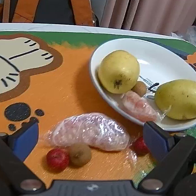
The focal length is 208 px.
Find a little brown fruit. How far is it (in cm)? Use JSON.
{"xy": [80, 154], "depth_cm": 21.7}
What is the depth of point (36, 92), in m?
0.300
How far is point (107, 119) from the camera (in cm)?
26.0
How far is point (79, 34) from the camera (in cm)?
44.3
